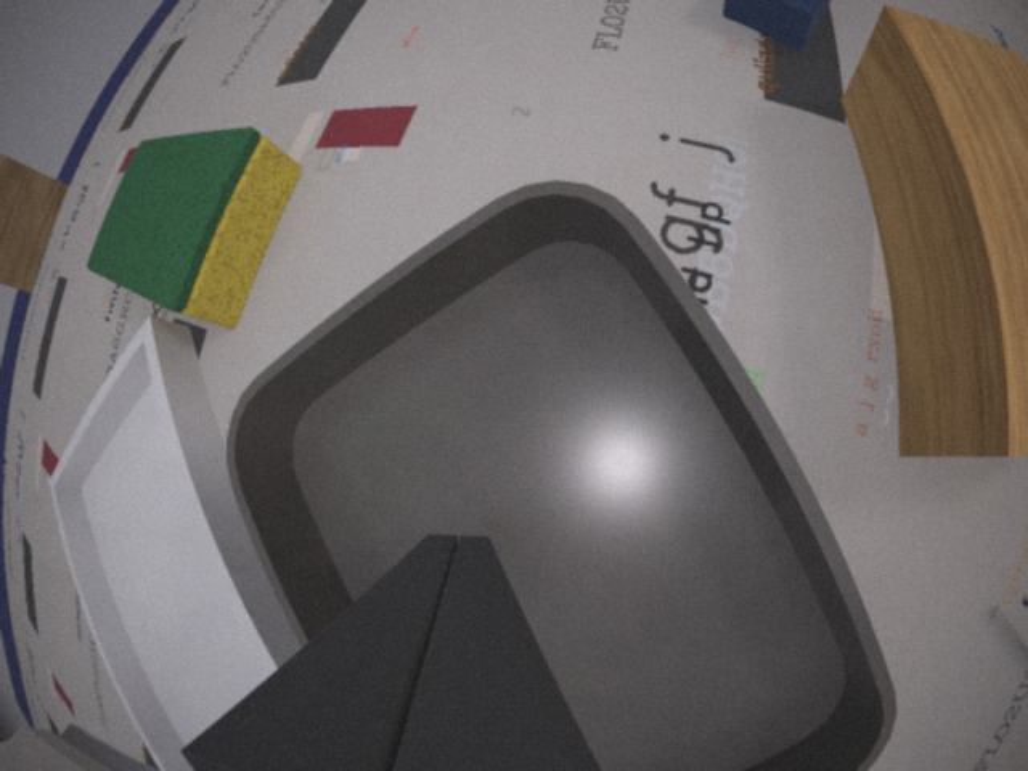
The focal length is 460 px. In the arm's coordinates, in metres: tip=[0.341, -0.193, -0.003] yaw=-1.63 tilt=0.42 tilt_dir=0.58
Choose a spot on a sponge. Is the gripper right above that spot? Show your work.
Sponge: at (196, 220)
Spot straight below the gripper: (480, 532)
Error right in the picture: about -0.096 m
Error up in the picture: about 0.094 m
Picture right, in the arm's axes = (cos(yaw), sin(yaw)) = (cos(-1.63), sin(-1.63)) = (-0.059, -0.998)
Picture up, in the arm's axes = (-sin(yaw), cos(yaw)) = (0.998, -0.059)
Move = error right * picture right + error up * picture up = -0.096 * (-0.059, -0.998) + 0.094 * (0.998, -0.059) = (0.099, 0.090) m
Target = tip + move = (0.341, -0.193) + (0.099, 0.090) = (0.440, -0.103) m
Length of the move = sqrt(0.099^2 + 0.090^2) = 0.134 m
Lined up (within 0.02 m)? 0.134 >= 0.02, so no
